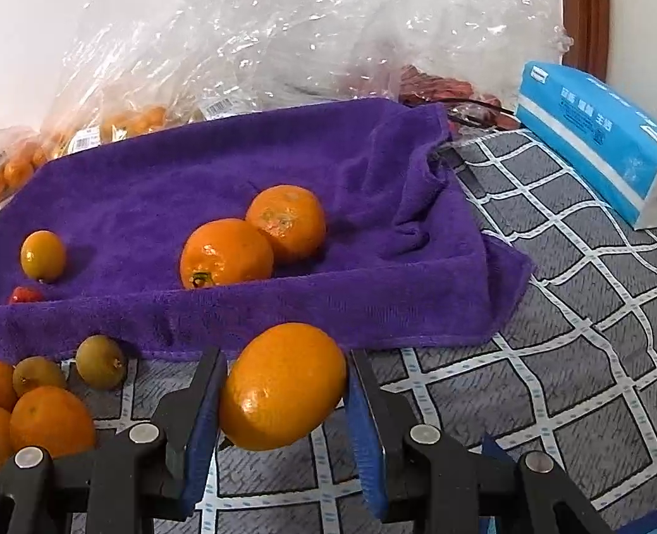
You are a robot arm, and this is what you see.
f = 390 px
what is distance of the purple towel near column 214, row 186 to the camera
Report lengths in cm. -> ~27.1 cm
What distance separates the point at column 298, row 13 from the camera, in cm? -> ~27.0 cm
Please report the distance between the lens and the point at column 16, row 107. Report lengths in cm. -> ~37.1 cm
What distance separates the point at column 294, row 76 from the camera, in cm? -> ~30.8 cm
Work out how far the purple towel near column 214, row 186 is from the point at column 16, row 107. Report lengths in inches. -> ~15.2 in
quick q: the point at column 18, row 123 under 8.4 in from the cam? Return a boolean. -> false
